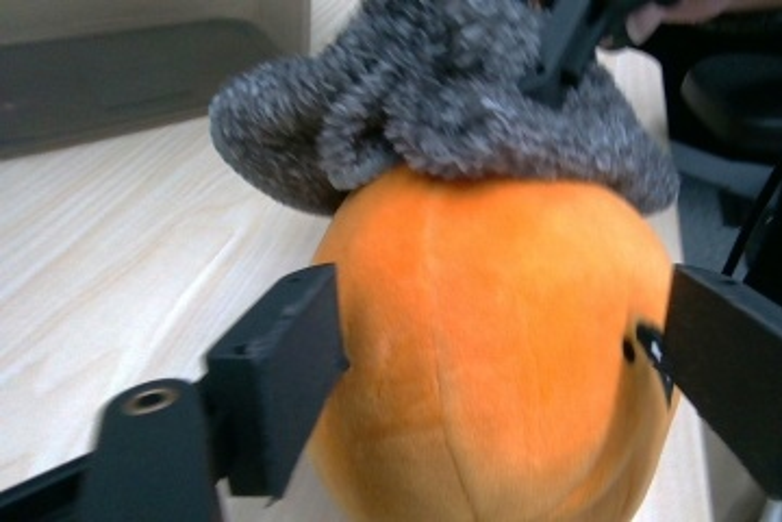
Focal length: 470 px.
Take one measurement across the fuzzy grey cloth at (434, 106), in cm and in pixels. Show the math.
Physical span ≈ 12.4 cm
Edges: (211, 106), (628, 106)
Span in pixels = 628 − 211 = 417 px
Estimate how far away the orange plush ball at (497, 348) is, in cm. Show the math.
Physical span ≈ 6.4 cm
Edges: (345, 343), (643, 353)
Span in pixels = √((643 − 345)² + (353 − 343)²) = 298 px
Depth = focal length × physical span ÷ span in pixels = 470 × 6.4 ÷ 298 = 10.1 cm
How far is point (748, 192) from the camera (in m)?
1.410
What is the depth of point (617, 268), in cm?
11.9
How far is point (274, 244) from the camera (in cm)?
22.6
